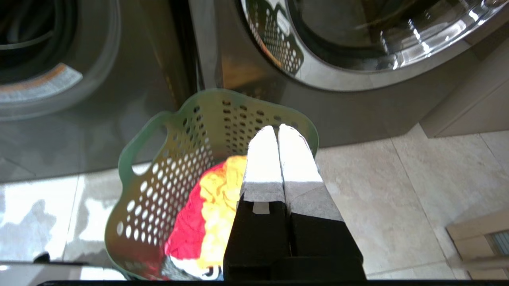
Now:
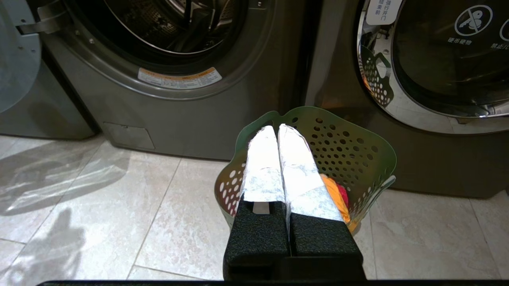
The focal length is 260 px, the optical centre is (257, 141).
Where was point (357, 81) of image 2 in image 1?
[255, 50]
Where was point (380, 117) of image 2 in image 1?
[293, 85]
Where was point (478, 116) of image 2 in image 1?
[391, 67]
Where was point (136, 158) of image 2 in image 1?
[14, 192]
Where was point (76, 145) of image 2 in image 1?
out of view
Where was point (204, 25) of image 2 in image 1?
out of view
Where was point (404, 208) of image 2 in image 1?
[336, 165]
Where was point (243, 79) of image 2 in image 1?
[110, 72]
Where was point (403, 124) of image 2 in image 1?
[319, 88]
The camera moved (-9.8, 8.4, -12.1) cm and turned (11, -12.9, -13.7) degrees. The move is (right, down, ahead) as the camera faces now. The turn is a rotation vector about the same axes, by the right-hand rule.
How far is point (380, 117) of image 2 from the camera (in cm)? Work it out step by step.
Match in image 1: (293, 85)
Lens distortion: small
Without the rotation = (293, 85) rotated by (-11, 12.9, 13.7) degrees = (361, 151)
Disparity in y = 151 - 117 = 34 px
Pixels from centre = 151 - 141 = 10 px
Depth = (focal length × move down - pixels from centre × move ahead) / disparity = (260 × 8.4 - 10 × (-12.1)) / 34 = (2184 - (-121)) / 34 = 2305 / 34 = 67.8 cm
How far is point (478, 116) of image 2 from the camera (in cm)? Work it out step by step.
Match in image 1: (391, 67)
Lens distortion: small
Without the rotation = (391, 67) rotated by (-11, 12.9, 13.7) degrees = (481, 156)
Disparity in y = 156 - 116 = 40 px
Pixels from centre = 156 - 141 = 15 px
Depth = (focal length × move down - pixels from centre × move ahead) / disparity = (260 × 8.4 - 15 × (-12.1)) / 40 = (2184 - (-181.5)) / 40 = 2365.5 / 40 = 59.1 cm
